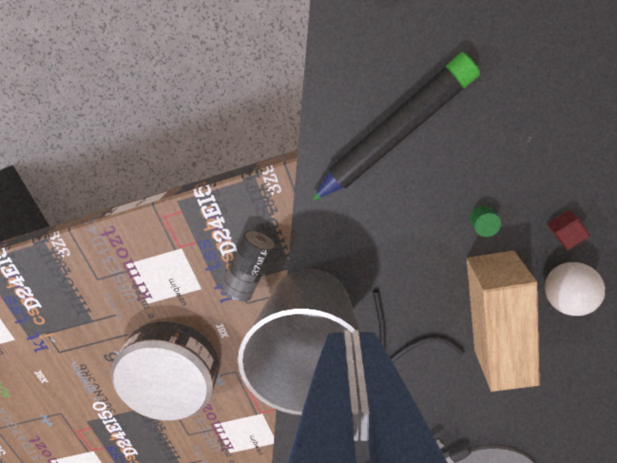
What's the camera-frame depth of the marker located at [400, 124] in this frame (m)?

Somewhere near 0.311 m.

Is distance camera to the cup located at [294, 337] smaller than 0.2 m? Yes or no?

No.

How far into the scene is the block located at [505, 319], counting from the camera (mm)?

332 mm from the camera.

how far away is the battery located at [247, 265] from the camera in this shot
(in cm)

Estimated at 35.5 cm.

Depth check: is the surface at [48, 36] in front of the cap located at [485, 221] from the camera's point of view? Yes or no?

No.

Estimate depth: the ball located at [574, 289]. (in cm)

The camera is 33.5 cm from the ball located at [574, 289].

